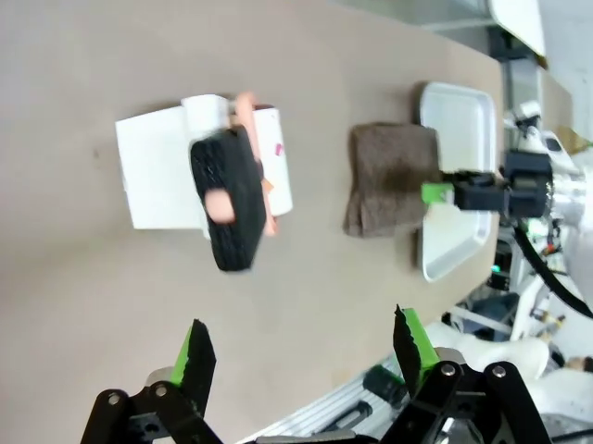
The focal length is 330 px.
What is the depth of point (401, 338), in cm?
13.0
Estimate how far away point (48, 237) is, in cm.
24.3
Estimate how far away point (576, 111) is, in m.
2.481
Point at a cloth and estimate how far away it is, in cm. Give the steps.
Pixel: (394, 157)
Opposite edges: (389, 235), (397, 125)
Apparent span = √((397 - 389)² + (235 - 125)²) = 110 px
Physical span ≈ 14.7 cm
Depth = focal length · physical span / apparent span = 330 · 14.7 / 110 = 44.1 cm
